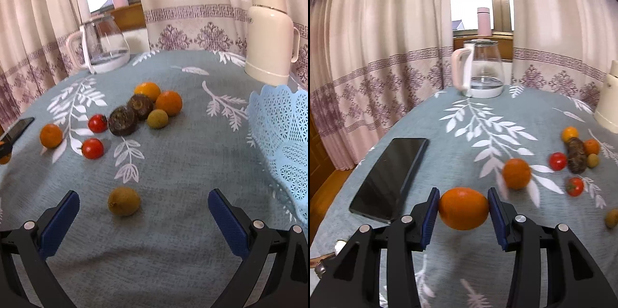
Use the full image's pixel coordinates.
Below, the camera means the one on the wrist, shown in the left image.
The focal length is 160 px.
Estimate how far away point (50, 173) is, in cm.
19.2
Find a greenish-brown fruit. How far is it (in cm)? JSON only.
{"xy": [123, 202], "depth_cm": 12.7}
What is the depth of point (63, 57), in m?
0.657
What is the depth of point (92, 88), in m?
0.367
